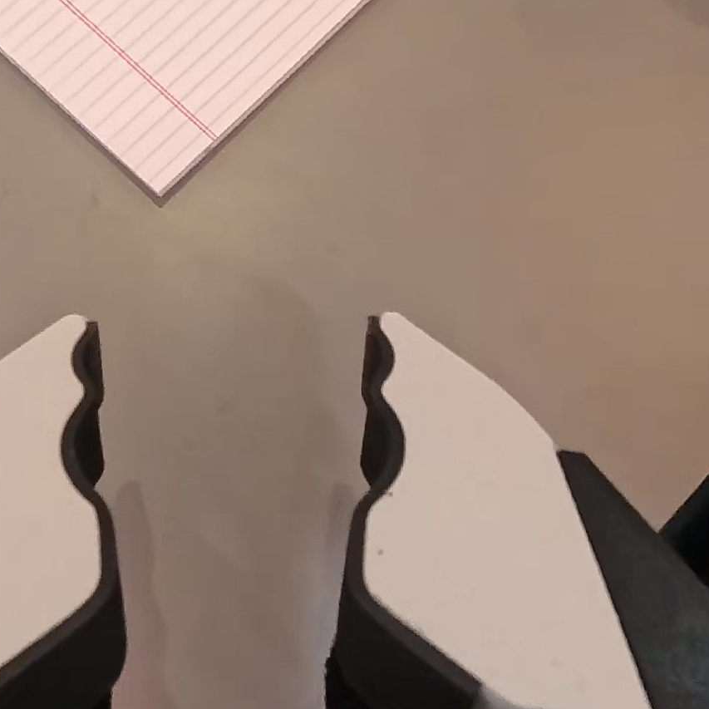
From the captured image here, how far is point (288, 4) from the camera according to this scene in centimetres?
23.1

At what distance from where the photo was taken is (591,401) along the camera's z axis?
0.745 feet

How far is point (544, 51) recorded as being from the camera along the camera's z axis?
249 mm

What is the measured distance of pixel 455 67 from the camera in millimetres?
241

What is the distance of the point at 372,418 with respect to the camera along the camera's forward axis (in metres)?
0.10

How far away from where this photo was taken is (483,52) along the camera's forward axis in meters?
0.24

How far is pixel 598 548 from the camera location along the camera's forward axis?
0.271 ft
